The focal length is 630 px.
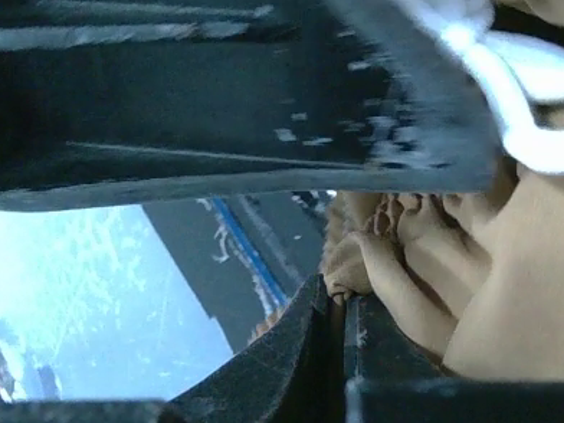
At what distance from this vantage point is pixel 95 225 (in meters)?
0.390

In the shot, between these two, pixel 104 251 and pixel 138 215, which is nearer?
pixel 138 215

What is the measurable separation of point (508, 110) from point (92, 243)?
341mm

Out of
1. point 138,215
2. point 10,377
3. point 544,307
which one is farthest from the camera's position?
point 10,377

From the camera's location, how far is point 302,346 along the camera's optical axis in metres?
0.097

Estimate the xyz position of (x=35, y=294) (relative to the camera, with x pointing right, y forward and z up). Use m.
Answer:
(-0.190, 0.518, -0.065)

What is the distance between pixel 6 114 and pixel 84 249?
325 mm

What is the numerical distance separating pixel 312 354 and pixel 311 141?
0.104ft

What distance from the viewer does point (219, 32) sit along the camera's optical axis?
84 millimetres

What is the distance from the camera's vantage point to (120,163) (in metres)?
0.100

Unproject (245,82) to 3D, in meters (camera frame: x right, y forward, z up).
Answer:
(-0.005, 0.090, 0.018)

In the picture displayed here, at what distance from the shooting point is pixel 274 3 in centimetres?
8.2

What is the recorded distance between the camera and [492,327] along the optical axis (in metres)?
0.120

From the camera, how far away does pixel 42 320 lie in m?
0.523

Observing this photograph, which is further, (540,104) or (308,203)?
(308,203)

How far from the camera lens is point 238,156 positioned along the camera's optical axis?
9.7 cm

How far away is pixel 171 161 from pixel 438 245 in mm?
70

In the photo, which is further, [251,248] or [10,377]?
[10,377]

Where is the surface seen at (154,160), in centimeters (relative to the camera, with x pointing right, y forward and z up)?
(-1.9, 9.9, 0.8)

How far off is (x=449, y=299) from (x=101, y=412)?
0.114m

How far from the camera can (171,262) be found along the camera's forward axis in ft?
1.064

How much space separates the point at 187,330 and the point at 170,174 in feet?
0.801

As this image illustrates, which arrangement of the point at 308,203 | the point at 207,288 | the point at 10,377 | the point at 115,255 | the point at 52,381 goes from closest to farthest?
the point at 308,203 < the point at 207,288 < the point at 115,255 < the point at 52,381 < the point at 10,377
